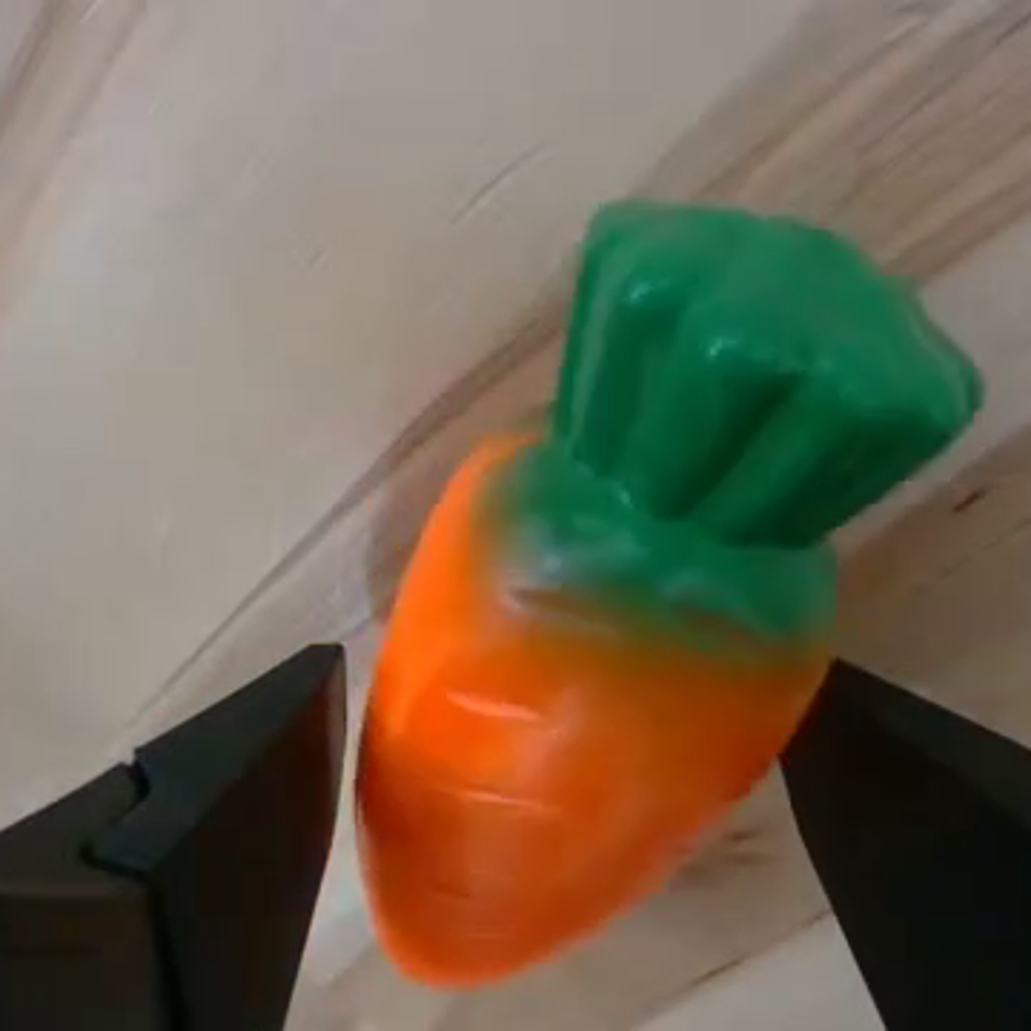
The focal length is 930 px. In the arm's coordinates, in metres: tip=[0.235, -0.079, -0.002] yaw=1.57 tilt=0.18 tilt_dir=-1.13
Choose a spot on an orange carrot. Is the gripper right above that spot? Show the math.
Orange carrot: at (585, 717)
Spot straight below the gripper: (563, 686)
Error right in the image ≈ 0.003 m
Error up in the image ≈ 0.012 m, after correcting for the viewing angle (in raw pixels, the point is below the landing spot)
Image right, in the arm's axes = (cos(yaw), sin(yaw)) = (cos(1.57), sin(1.57)) = (0.001, 1.000)
Image up, in the arm's axes = (-sin(yaw), cos(yaw)) = (-1.000, 0.001)
Move = error right × image right + error up × image up = 0.003 × (0.001, 1.000) + 0.012 × (-1.000, 0.001) = (-0.012, 0.003) m
Target = tip + move = (0.235, -0.079) + (-0.012, 0.003) = (0.223, -0.076) m
Distance to move = √((-0.012)² + 0.003²) = 0.012 m
Lined up (within 0.02 m)? 0.012 < 0.02, so yes
